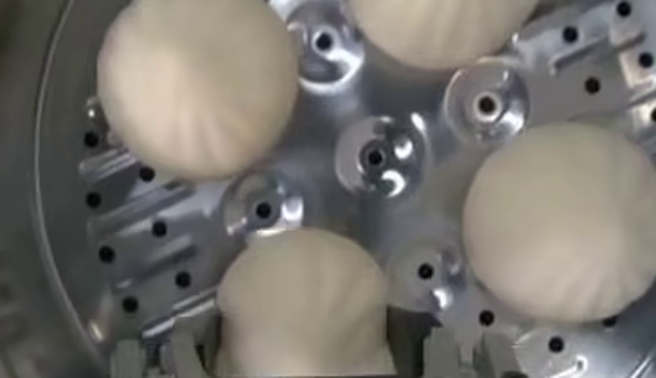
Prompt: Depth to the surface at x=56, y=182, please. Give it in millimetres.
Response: Approx. 232 mm

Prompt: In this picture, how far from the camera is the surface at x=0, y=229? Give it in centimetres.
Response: Approx. 20.1 cm

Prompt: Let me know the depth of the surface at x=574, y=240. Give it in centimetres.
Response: Approx. 20.8 cm

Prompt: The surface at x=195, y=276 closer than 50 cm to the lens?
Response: Yes

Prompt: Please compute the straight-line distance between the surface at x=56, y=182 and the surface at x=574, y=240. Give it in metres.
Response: Approx. 0.195 m

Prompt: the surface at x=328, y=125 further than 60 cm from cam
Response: No

